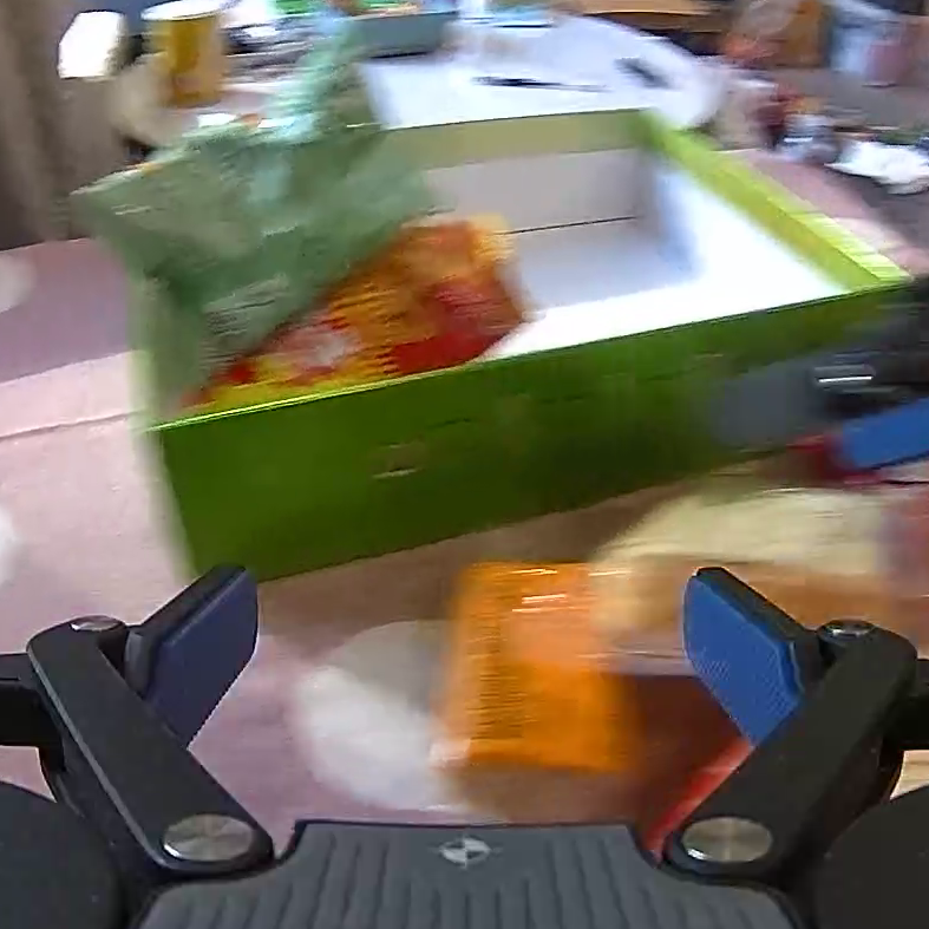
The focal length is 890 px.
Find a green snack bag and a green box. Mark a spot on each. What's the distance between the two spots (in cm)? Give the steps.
Green snack bag: at (244, 221), depth ≈ 29.1 cm
Green box: at (303, 482), depth ≈ 25.4 cm
Gap in the image plane ≈ 8.8 cm
Depth gap = 29.1 - 25.4 = 3.7 cm
Distance = √(gap in the image plane² + depth gap²) = √(8.8² + 3.7²) = 9.5 cm
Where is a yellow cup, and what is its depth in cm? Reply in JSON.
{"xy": [185, 28], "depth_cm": 91.2}
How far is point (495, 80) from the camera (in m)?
1.028
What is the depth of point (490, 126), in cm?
43.5
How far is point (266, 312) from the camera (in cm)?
30.8
